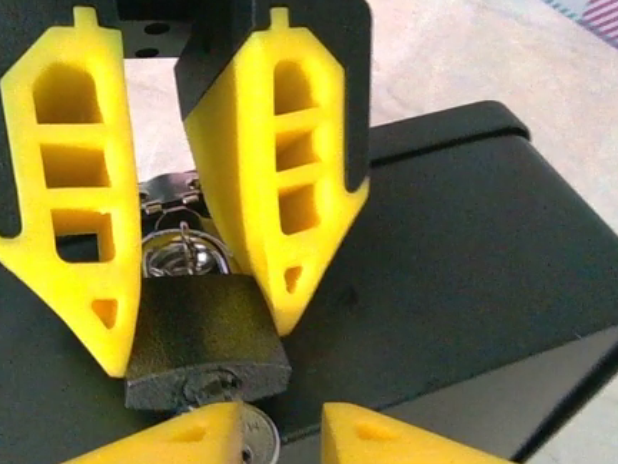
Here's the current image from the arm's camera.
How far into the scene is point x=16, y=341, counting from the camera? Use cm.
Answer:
That's 12.6 cm.
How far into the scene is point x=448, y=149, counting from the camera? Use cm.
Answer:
That's 18.1 cm.
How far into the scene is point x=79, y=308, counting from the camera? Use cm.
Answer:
That's 9.7 cm.
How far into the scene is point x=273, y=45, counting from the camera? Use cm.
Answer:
That's 10.4 cm.
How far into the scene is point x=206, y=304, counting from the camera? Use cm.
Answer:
That's 11.6 cm.
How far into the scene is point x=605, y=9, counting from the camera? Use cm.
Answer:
That's 58.8 cm.
